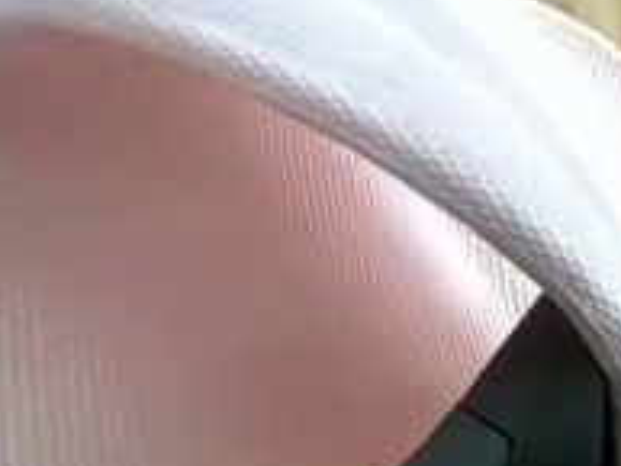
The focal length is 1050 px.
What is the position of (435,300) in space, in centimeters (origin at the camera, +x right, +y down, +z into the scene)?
(1.7, 0.9, 14.2)

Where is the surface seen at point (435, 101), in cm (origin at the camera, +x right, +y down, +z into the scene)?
(1.1, -1.2, 9.3)

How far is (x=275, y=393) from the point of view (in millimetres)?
144

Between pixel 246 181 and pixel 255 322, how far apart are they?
0.063 feet

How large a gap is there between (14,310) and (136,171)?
23 mm

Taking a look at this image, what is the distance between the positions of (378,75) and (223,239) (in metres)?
0.05

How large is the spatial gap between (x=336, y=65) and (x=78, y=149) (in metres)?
0.05

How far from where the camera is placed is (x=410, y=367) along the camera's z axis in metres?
0.14

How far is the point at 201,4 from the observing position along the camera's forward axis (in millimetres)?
98

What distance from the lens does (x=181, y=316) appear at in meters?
0.14

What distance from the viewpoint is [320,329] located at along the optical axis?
0.14 metres

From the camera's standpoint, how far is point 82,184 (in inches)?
5.49

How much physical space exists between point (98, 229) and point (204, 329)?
19 millimetres

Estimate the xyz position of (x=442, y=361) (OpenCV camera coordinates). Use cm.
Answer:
(1.8, 1.7, 14.1)

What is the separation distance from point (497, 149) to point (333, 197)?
0.172ft

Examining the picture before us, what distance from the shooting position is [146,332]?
14.5 cm

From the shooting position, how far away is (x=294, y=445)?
143mm

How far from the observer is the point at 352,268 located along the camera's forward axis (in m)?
0.14
